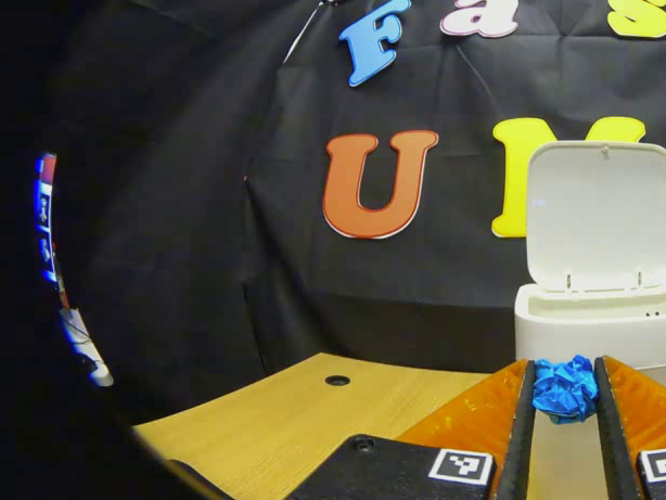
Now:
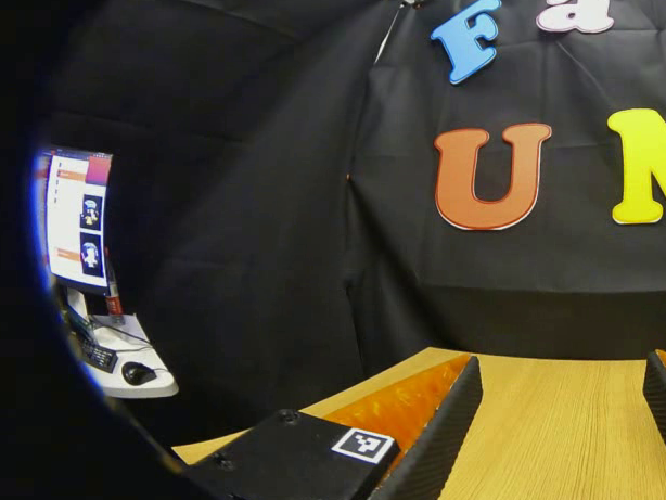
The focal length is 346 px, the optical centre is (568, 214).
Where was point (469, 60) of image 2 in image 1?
[369, 62]
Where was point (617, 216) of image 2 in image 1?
[496, 229]
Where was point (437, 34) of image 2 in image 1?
[345, 34]
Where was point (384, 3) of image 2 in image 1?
[303, 1]
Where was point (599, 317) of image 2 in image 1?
[476, 331]
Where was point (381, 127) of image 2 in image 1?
[280, 129]
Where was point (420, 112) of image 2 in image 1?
[317, 115]
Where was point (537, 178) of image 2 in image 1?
[419, 187]
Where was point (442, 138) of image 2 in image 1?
[333, 142]
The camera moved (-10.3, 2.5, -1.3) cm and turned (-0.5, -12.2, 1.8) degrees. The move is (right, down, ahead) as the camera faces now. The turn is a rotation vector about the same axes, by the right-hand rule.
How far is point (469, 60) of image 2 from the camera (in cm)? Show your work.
In image 1: (369, 62)
Lens distortion: too large to triangulate
Depth ≈ 82.1 cm
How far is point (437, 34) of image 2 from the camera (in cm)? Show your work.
In image 1: (345, 34)
Lens distortion: too large to triangulate
Depth ≈ 83.6 cm
